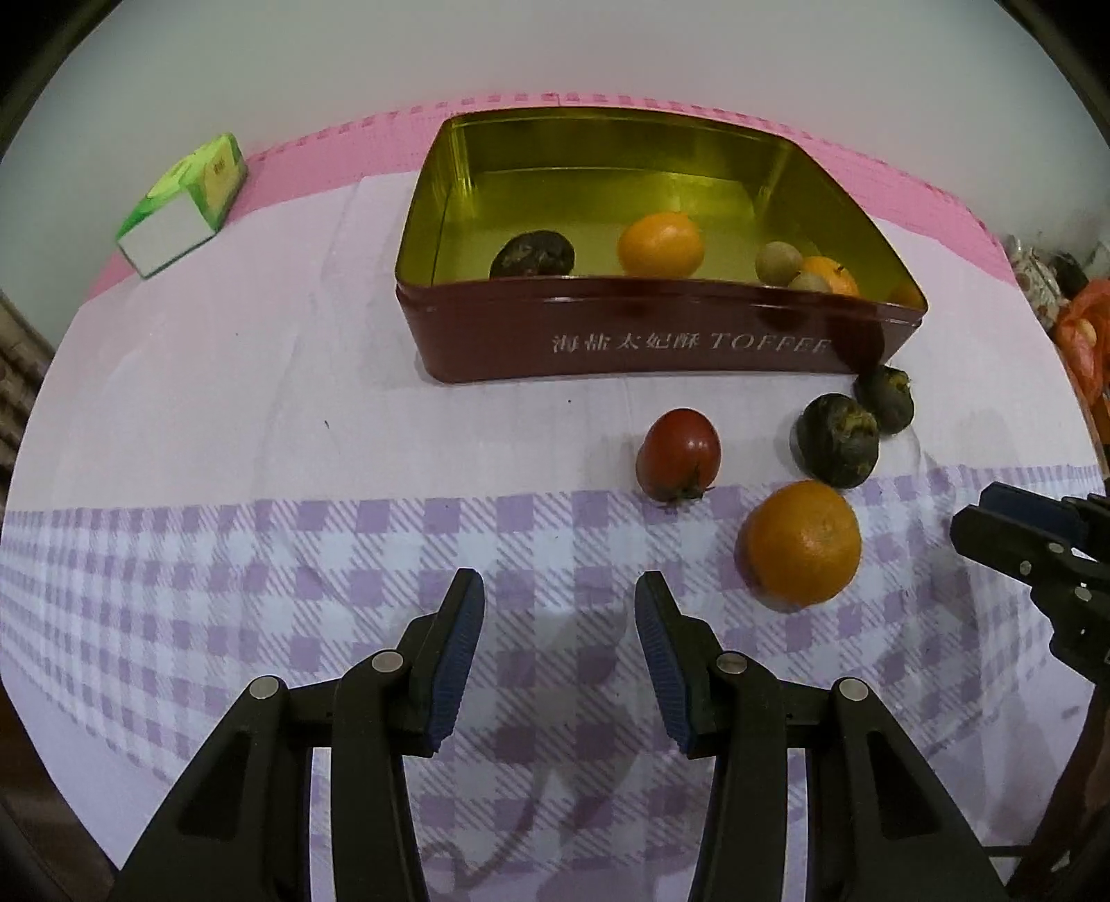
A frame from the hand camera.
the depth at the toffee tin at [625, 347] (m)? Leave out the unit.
0.154

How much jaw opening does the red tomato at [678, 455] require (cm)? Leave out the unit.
2.7

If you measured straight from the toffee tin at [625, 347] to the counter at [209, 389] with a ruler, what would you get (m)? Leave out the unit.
0.209

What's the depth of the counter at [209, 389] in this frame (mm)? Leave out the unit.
166

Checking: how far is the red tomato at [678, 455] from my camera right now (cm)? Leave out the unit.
13.2

